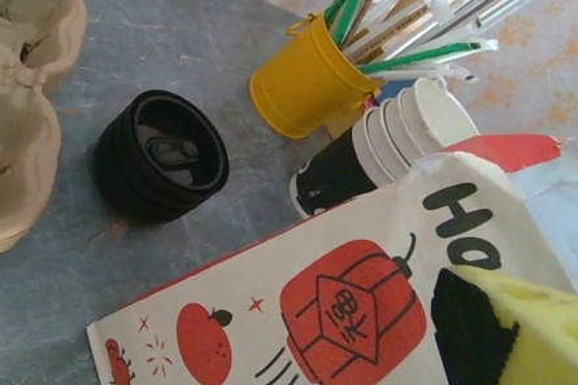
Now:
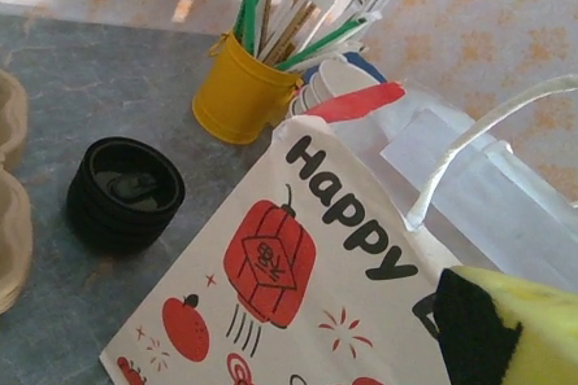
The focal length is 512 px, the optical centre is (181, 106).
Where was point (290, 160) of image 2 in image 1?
[429, 205]
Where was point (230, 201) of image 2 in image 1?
[317, 224]
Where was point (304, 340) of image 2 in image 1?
out of view
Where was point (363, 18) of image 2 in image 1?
[476, 44]
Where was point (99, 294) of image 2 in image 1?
[103, 258]
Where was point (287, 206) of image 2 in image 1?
[402, 261]
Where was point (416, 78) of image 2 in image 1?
[488, 123]
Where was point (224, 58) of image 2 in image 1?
[303, 41]
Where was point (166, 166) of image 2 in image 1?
[216, 142]
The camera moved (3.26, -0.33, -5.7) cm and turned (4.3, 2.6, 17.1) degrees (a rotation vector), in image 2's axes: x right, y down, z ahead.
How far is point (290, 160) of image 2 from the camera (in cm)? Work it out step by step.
In image 1: (429, 205)
Lens distortion: small
Corrected for the turn = (429, 205) rotated by (-4.3, -2.6, -17.1) degrees = (427, 169)
Shift in x = 427 - 290 = 137 px
Pixels from centre = 427 - 181 = 246 px
Depth = (focal length * move right - pixels from centre * move ahead) / shift = (512 * 3.26 - 246 * (-5.7)) / 137 = (1669.12 - (-1402.2)) / 137 = 3071.32 / 137 = 22.4 cm
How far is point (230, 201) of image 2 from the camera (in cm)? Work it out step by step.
In image 1: (317, 224)
Lens distortion: small
Corrected for the turn = (317, 224) rotated by (-4.3, -2.6, -17.1) degrees = (329, 221)
Shift in x = 329 - 230 = 99 px
Pixels from centre = 329 - 181 = 148 px
Depth = (focal length * move right - pixels from centre * move ahead) / shift = (512 * 3.26 - 148 * (-5.7)) / 99 = (1669.12 - (-843.6)) / 99 = 2512.72 / 99 = 25.4 cm
